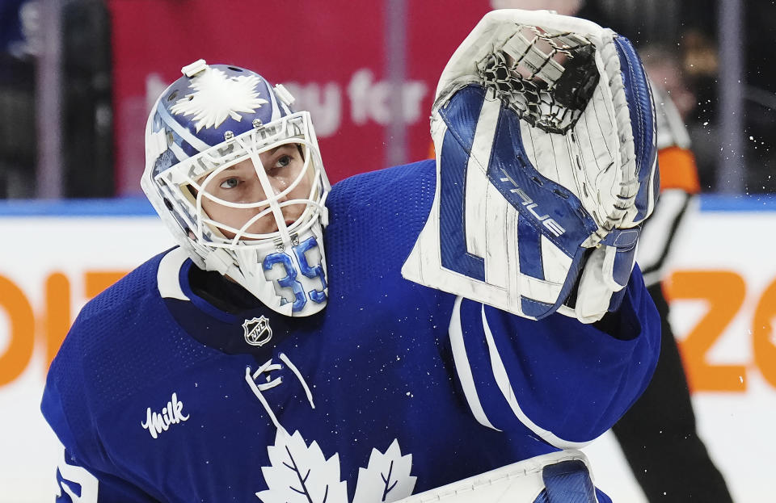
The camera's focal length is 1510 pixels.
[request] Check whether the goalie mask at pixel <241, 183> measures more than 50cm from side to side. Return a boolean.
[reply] False
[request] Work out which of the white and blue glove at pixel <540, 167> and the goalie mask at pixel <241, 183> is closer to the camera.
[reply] white and blue glove
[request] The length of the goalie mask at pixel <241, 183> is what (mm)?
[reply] 372
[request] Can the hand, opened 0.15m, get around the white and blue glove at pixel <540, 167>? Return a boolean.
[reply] False
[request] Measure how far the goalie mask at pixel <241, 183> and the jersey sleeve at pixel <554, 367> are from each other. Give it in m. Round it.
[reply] 0.52
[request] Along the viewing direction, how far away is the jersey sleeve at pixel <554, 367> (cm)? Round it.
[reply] 178
